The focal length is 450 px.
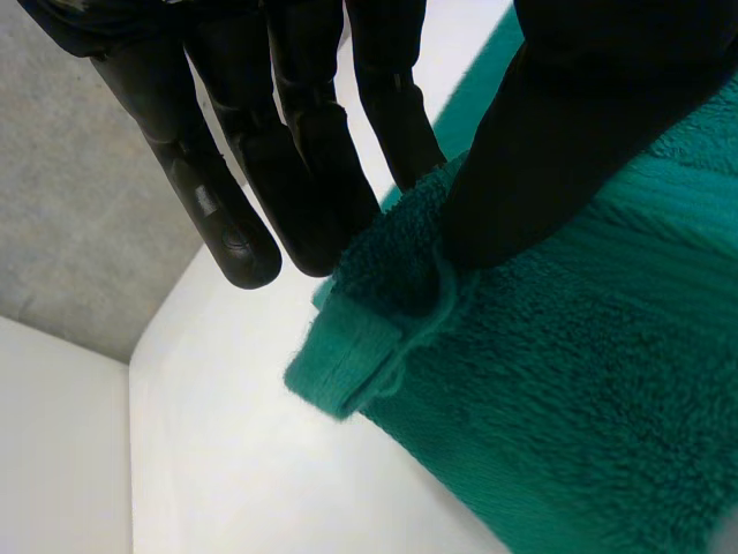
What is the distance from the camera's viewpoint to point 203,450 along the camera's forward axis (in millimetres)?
347

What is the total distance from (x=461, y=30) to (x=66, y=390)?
54.5cm

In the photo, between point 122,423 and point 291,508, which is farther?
point 122,423

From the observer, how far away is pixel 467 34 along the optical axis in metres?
0.381

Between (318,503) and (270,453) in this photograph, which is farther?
(270,453)

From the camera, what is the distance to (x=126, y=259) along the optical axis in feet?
1.982

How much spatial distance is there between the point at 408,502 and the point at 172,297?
1.699ft

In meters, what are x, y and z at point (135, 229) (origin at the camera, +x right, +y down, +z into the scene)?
(-0.311, -0.069, 0.597)

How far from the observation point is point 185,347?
48.7cm

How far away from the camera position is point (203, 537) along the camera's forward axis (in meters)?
0.293

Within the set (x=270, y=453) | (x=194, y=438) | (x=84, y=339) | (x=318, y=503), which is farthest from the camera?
(x=84, y=339)

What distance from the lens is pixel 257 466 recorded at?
0.287m

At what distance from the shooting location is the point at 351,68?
56.3 cm

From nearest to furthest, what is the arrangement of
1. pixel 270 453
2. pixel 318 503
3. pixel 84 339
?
1. pixel 318 503
2. pixel 270 453
3. pixel 84 339

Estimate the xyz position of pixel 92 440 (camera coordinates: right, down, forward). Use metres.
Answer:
(-0.277, 0.159, 0.448)

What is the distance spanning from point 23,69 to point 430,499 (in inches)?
23.85

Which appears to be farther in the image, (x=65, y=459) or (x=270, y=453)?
(x=65, y=459)

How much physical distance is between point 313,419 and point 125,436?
32.0cm

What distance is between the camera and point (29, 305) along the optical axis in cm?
57.1

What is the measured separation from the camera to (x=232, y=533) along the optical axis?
273 mm

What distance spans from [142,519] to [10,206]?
15.94 inches

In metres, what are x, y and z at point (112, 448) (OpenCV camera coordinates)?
(-0.260, 0.169, 0.453)

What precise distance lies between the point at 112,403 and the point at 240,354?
0.827 feet
